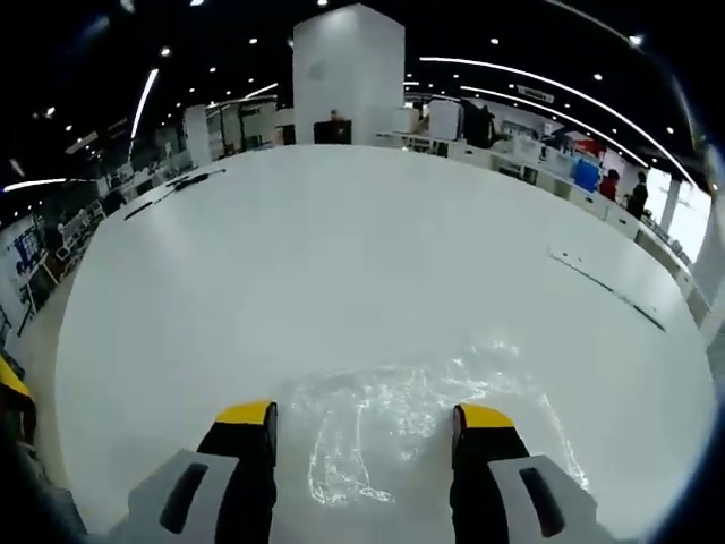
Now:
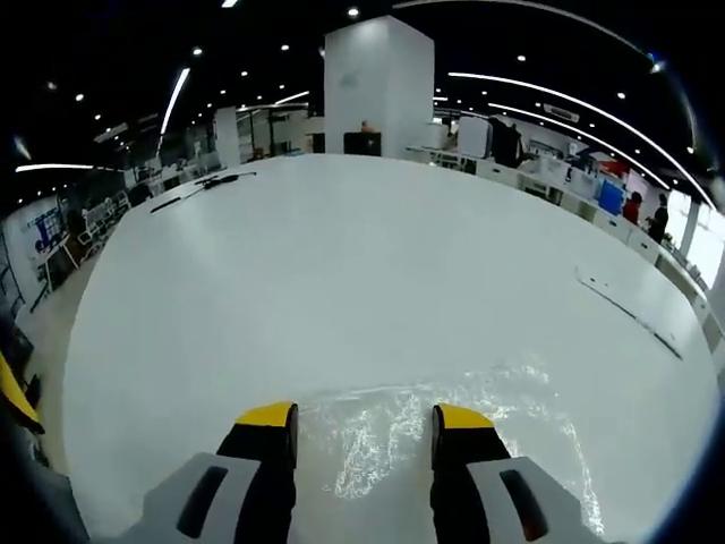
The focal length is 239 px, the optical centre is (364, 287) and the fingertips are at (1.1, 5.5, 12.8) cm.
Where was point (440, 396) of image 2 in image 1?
[405, 376]
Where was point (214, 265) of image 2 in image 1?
[190, 266]
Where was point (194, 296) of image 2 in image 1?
[173, 298]
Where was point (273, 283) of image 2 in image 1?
[247, 279]
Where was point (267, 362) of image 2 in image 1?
[248, 356]
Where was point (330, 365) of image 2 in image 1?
[306, 354]
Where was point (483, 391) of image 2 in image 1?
[448, 368]
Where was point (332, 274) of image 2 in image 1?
[303, 266]
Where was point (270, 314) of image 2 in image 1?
[246, 310]
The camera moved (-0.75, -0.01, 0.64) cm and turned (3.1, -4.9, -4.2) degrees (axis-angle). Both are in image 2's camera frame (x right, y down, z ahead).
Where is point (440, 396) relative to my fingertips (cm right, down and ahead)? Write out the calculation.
Match in image 1: (405, 376)
Lens distortion: too large to triangulate
Estimated depth ≈ 13.3 cm
Right of the camera ≈ 4.7 cm
Down from the camera ≈ 6.8 cm
From the fingertips = (right, down, depth) - fingertips = (4.7, 6.8, 13.3) - (1.1, 5.5, 12.8) = (3.6, 1.3, 0.5) cm
Between the fingers? maybe
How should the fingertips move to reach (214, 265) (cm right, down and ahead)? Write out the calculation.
Match in image 1: (190, 266)
Lens distortion: too large to triangulate
Estimated depth ≈ 25.2 cm
Right of the camera ≈ -18.4 cm
Down from the camera ≈ -2.7 cm
From the fingertips = (right, down, depth) - fingertips = (-18.4, -2.7, 25.2) - (1.1, 5.5, 12.8) = (-19.5, -8.2, 12.4) cm
Between the fingers? no
